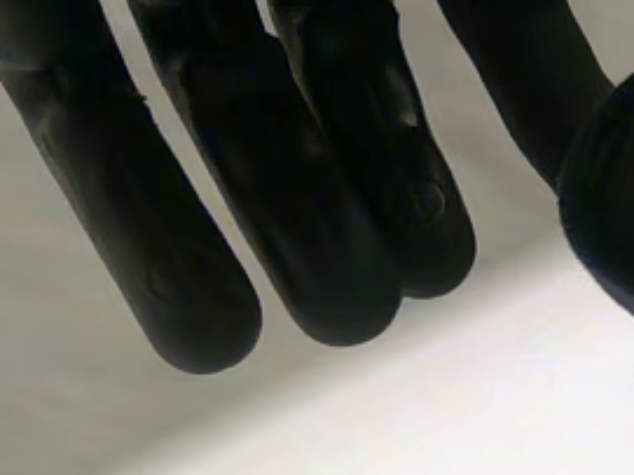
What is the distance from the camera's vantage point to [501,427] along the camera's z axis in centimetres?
43.2

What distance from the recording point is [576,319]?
51.5 cm

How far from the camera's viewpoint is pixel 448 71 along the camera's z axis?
0.67 metres

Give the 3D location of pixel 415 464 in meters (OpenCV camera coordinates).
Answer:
(0.048, 0.111, 0.441)

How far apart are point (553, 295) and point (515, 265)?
114 millimetres

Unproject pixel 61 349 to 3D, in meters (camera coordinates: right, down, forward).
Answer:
(-0.176, 0.080, 0.665)

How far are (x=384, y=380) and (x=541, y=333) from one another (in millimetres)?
111

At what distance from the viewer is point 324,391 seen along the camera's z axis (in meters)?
0.62

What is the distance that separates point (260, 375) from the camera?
0.68m

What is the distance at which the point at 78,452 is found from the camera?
0.67 m

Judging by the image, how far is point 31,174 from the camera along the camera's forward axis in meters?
0.65

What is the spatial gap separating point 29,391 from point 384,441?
0.970ft

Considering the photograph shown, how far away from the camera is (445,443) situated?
44.7 centimetres

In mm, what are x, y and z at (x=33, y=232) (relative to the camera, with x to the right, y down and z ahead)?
(-188, -1, 654)

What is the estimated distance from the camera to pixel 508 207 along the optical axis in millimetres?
688
